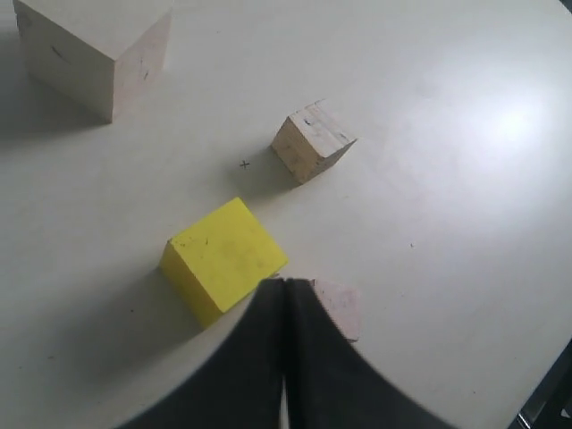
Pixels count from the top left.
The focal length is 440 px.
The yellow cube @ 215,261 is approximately 8 cm in width.
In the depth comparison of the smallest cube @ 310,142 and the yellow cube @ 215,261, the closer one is the yellow cube.
